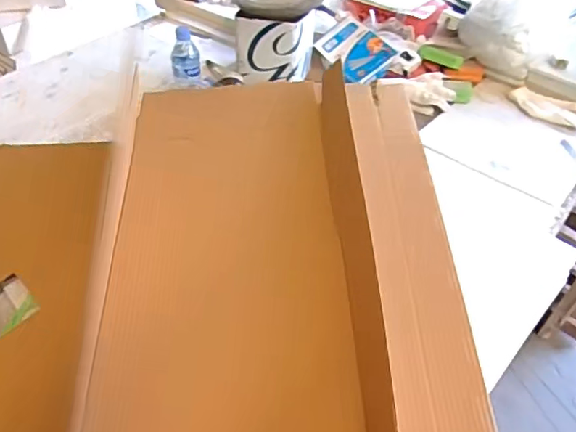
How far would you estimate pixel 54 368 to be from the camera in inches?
35.65

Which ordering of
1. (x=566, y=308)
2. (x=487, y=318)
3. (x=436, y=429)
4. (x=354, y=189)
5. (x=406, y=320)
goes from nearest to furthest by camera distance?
1. (x=436, y=429)
2. (x=406, y=320)
3. (x=354, y=189)
4. (x=487, y=318)
5. (x=566, y=308)

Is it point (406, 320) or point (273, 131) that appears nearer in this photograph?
point (406, 320)

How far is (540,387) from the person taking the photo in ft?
5.606

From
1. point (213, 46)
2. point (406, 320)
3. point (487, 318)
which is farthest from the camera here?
point (213, 46)

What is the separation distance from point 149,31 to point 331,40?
0.514 m

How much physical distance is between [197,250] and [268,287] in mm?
126

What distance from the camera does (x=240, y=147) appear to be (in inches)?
34.79

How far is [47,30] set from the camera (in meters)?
2.129

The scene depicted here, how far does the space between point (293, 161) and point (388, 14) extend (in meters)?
0.745

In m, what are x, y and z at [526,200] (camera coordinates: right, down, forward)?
(0.464, -0.030, 1.065)

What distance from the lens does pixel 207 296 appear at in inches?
32.12

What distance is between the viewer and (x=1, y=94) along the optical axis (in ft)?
3.937

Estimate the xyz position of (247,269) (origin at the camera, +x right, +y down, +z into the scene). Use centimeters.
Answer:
(-6.5, 8.6, 84.2)

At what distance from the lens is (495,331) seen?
31.35 inches

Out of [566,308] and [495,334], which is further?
[566,308]

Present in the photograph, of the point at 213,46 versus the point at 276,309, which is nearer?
the point at 276,309

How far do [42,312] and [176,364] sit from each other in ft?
1.028

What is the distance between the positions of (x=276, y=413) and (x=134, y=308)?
0.852ft

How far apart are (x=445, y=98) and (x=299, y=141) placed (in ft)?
1.686

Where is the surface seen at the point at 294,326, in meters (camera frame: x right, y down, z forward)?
(0.010, 0.174, 0.837)

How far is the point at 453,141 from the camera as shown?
1164 mm

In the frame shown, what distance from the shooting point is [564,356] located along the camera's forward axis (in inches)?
72.68
